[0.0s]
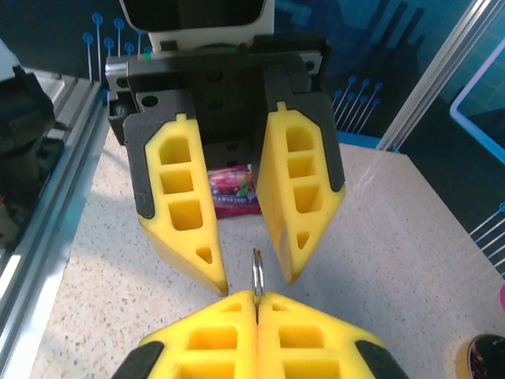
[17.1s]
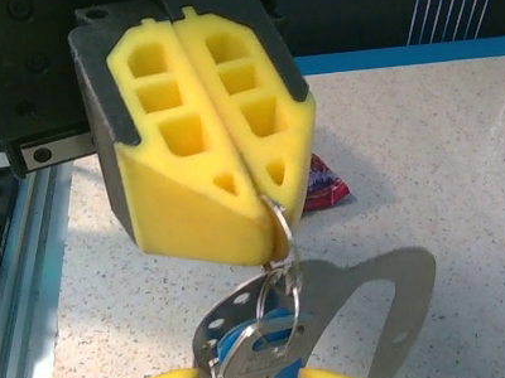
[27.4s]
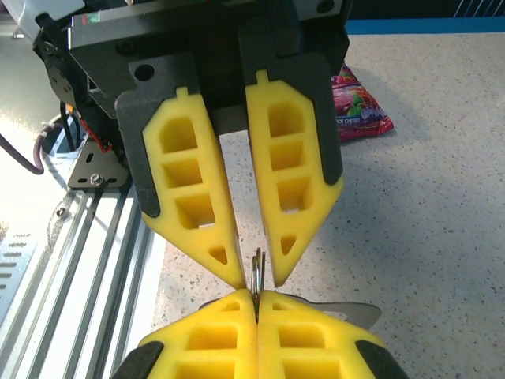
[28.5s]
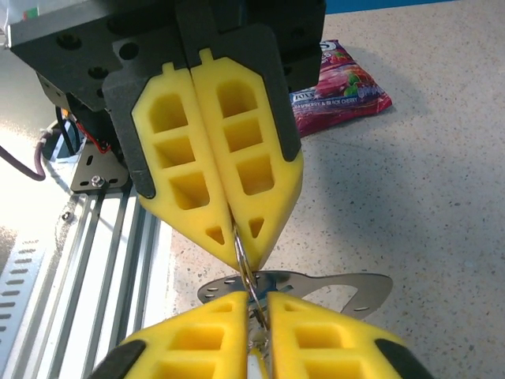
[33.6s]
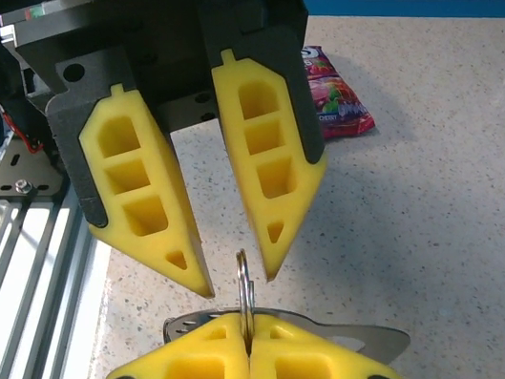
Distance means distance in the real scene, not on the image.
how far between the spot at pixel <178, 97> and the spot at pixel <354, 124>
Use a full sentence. Going straight from the spot at pixel <178, 97> to the spot at pixel <354, 124> covers 304 mm.
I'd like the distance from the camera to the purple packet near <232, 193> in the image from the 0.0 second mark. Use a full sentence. Relative to the camera, the purple packet near <232, 193> in the image from the 0.0 second mark sits at a depth of 466 mm.
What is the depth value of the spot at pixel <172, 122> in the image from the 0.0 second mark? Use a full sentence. The distance from the camera to the spot at pixel <172, 122> in the image from the 0.0 second mark comes out to 115 mm.
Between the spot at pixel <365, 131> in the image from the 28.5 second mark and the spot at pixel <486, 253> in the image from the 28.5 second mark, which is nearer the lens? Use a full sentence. Between the spot at pixel <486, 253> in the image from the 28.5 second mark and the spot at pixel <365, 131> in the image from the 28.5 second mark, the one that comes first in depth is the spot at pixel <486, 253> in the image from the 28.5 second mark.
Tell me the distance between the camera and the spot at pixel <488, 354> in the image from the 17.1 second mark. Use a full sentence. The spot at pixel <488, 354> in the image from the 17.1 second mark has a depth from the camera of 356 mm.
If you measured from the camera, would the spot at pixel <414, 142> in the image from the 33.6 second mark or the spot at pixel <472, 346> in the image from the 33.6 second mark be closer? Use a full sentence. Comparing how far the spot at pixel <414, 142> in the image from the 33.6 second mark and the spot at pixel <472, 346> in the image from the 33.6 second mark are from the camera, the nearer is the spot at pixel <472, 346> in the image from the 33.6 second mark.
